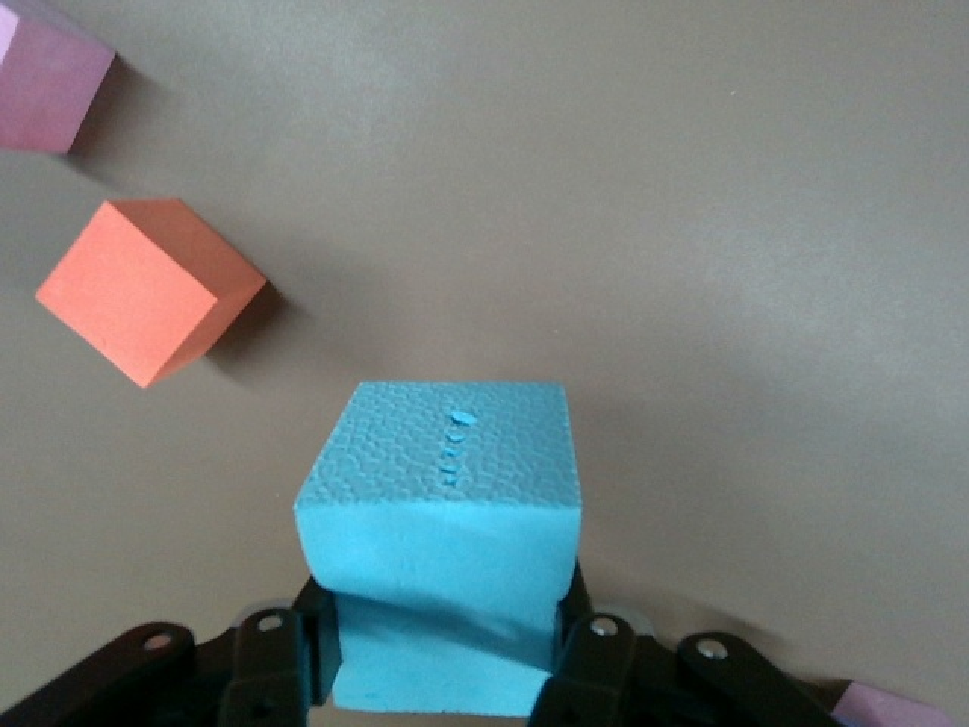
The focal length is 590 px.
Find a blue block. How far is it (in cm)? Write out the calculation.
Location: (439, 503)
Endpoints: (303, 549), (577, 549)
Size in pixels = 577 − 303 = 274 px
Real size ≈ 5.7 cm
Depth = focal length × real size ÷ size in pixels = 590 × 5.7 ÷ 274 = 12.3 cm
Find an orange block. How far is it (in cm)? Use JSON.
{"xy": [149, 283], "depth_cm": 25.9}
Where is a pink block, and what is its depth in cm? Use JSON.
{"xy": [55, 64], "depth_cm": 25.9}
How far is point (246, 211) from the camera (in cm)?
30.7
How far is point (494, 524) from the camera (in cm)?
11.6
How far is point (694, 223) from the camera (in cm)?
30.3
